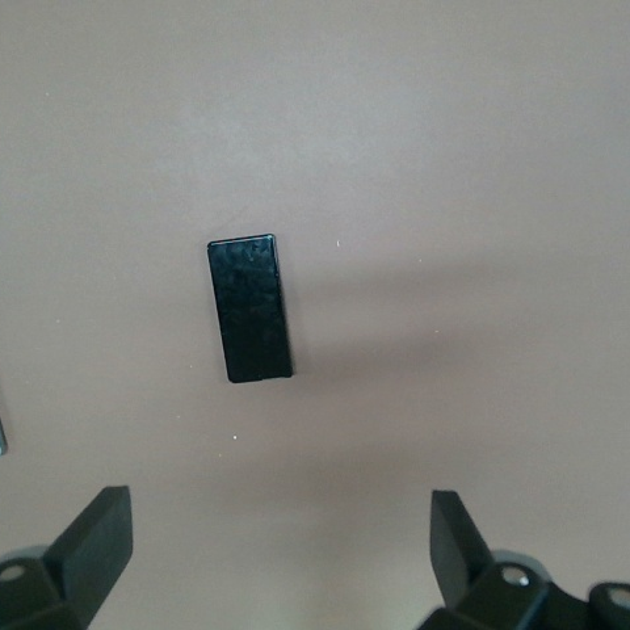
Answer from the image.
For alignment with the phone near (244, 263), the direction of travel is left.
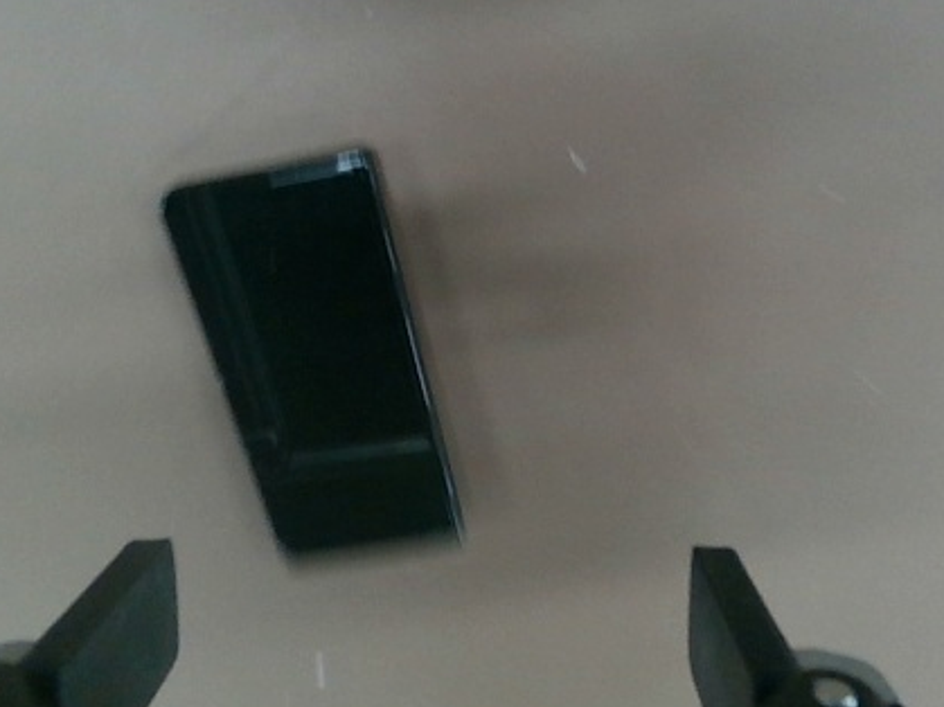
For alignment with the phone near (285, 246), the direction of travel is left.
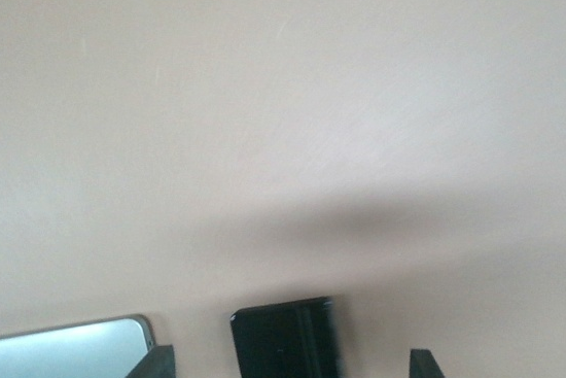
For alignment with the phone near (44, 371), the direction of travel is left.
